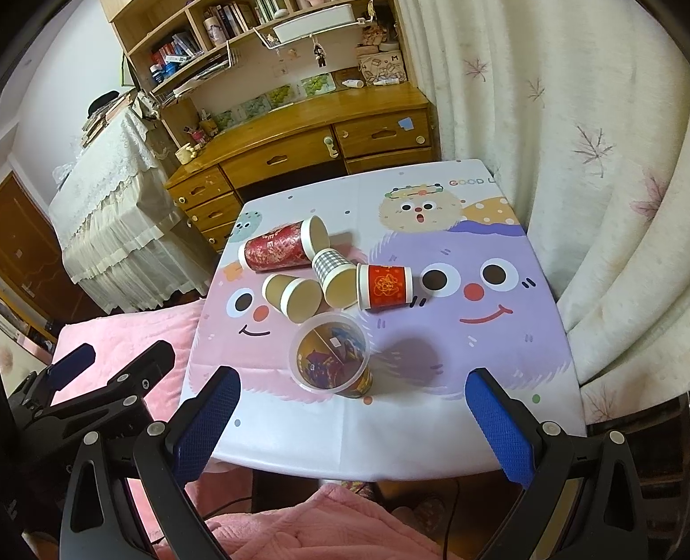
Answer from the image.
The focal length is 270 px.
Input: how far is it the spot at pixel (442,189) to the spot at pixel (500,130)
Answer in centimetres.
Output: The real-world distance between the spot at pixel (442,189) and the spot at pixel (500,130) is approximately 20.1 cm.
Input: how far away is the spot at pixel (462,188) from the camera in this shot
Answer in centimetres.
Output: The z-distance from the camera to the spot at pixel (462,188) is 56.3 cm.
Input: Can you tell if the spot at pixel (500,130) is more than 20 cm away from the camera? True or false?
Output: true
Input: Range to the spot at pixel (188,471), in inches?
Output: The spot at pixel (188,471) appears at a camera distance of 2.4 in.
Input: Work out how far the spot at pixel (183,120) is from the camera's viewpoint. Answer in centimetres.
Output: Relative to the camera, the spot at pixel (183,120) sits at a depth of 114.9 cm.
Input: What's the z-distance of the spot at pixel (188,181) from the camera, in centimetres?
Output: From where the picture was taken, the spot at pixel (188,181) is about 106.2 cm away.
